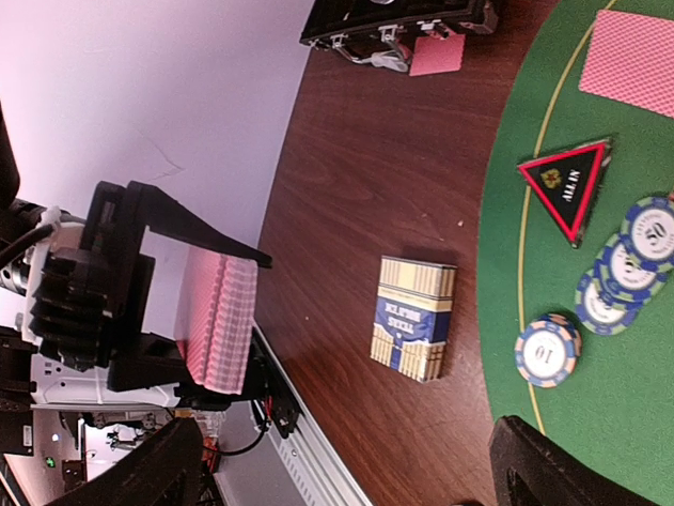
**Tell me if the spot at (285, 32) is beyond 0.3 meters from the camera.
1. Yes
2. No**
1

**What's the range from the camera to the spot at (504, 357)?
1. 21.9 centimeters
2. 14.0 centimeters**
1

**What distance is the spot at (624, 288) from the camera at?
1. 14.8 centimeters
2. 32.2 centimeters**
1

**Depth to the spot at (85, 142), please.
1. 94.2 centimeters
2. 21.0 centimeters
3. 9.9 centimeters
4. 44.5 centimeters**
4

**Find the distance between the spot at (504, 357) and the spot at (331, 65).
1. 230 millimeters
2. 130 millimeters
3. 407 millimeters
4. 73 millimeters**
3

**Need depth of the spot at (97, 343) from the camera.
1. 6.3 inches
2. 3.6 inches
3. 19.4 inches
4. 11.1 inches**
2

